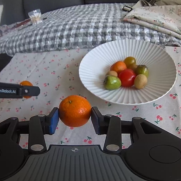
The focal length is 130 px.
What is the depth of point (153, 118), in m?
0.19
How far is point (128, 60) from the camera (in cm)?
27.9
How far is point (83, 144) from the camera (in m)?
0.20
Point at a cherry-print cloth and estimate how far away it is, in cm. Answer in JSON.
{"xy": [44, 70], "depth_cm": 39.4}
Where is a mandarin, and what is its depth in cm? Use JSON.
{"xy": [75, 111], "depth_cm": 12.3}
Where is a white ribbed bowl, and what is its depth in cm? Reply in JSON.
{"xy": [96, 66], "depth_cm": 30.1}
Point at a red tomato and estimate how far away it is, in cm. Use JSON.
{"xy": [127, 78], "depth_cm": 24.0}
